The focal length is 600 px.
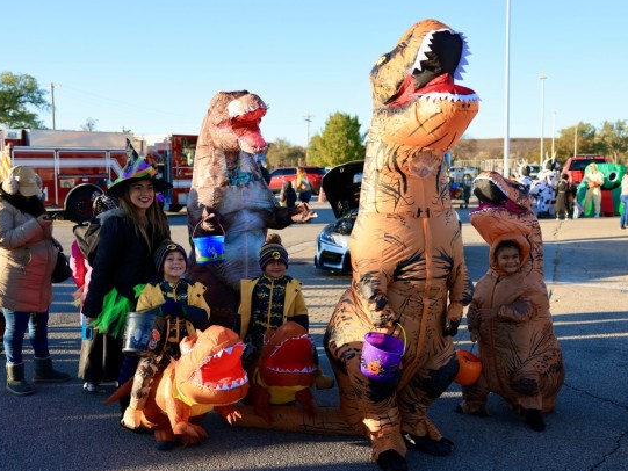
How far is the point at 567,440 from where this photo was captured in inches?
148

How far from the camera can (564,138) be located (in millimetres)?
55687

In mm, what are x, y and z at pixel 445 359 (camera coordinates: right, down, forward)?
(751, 708, 3478)

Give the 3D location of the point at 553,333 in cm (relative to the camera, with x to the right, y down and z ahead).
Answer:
(160, 66, 408)

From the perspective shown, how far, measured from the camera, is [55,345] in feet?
19.1

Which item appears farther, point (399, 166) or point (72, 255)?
point (72, 255)

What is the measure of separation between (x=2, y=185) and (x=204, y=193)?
1.66 m

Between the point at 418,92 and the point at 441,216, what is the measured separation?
714mm

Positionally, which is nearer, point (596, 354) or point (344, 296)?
point (344, 296)

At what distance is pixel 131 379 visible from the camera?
151 inches

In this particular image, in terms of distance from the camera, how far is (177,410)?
3508mm

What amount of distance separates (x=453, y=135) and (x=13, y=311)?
3.44 metres

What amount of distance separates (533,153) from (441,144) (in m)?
59.3

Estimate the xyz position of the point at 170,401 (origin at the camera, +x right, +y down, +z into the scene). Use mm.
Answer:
(-841, 973, 3521)

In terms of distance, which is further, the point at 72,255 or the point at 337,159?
the point at 337,159

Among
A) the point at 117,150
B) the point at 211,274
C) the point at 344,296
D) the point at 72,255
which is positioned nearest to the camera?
the point at 344,296

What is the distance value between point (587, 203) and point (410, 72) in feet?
63.2

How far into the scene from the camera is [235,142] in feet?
14.0

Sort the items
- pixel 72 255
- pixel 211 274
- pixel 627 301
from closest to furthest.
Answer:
1. pixel 211 274
2. pixel 72 255
3. pixel 627 301

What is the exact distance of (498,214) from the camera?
3.93 m

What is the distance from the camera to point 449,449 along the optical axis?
11.7 ft

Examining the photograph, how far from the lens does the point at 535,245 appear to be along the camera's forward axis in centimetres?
404

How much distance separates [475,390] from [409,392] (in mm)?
776
